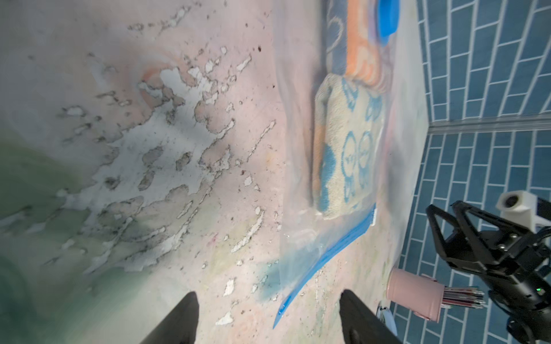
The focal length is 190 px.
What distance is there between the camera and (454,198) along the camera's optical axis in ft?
2.152

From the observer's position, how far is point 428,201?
27.46 inches

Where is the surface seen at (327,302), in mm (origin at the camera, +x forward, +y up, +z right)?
(276, -158, 83)

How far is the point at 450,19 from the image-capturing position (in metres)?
0.440

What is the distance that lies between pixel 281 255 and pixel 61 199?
160 mm

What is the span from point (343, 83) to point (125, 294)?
21.4 cm

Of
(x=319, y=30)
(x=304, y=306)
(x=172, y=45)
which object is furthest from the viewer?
(x=304, y=306)

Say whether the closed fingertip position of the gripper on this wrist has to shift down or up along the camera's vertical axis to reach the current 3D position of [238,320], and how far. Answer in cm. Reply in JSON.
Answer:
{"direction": "down", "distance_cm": 5.5}

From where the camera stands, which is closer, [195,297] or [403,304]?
[195,297]

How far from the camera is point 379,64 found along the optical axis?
0.672ft

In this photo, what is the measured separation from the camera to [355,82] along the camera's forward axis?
0.617 ft

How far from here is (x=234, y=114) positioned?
13.4cm

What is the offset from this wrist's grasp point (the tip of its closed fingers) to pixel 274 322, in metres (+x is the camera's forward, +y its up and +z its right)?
(0.096, -0.078, 0.005)

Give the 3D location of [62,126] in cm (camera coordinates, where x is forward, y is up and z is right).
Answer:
(7.8, 2.2, -8.4)

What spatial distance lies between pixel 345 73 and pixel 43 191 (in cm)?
21.4

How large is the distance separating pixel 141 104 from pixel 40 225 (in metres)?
0.063

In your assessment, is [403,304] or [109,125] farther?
[403,304]

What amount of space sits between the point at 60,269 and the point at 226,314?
0.107m

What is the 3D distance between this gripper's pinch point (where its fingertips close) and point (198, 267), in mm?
58

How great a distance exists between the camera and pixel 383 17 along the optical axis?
0.632ft

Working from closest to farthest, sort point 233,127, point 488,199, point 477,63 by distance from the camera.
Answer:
point 233,127 < point 477,63 < point 488,199

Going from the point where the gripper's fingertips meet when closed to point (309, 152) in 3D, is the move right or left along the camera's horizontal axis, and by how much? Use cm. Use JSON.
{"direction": "right", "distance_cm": 4.1}

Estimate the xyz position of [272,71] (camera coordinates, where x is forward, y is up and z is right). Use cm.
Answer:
(15.3, 8.3, 0.3)

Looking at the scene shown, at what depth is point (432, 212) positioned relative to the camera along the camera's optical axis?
1.033 feet

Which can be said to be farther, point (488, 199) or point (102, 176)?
point (488, 199)

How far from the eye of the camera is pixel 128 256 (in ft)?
0.327

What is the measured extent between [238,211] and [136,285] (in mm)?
72
